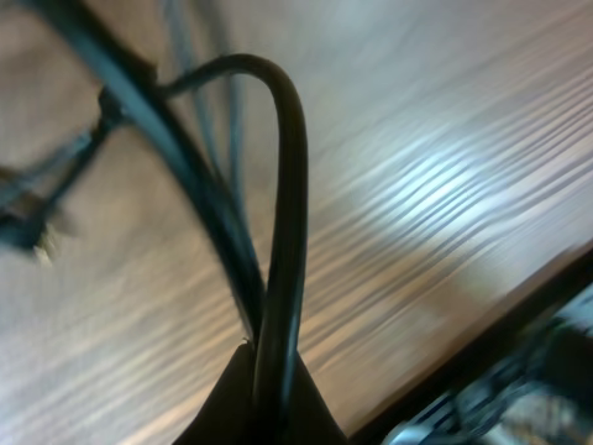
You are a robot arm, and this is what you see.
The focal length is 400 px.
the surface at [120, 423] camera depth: 22.3 cm
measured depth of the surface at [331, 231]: 24.9 cm
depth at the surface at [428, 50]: 23.9 cm
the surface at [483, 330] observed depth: 35.7 cm
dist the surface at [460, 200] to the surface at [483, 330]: 13.6 cm
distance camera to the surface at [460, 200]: 29.2 cm
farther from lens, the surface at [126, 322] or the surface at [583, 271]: the surface at [583, 271]
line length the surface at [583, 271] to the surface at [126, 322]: 39.3 cm
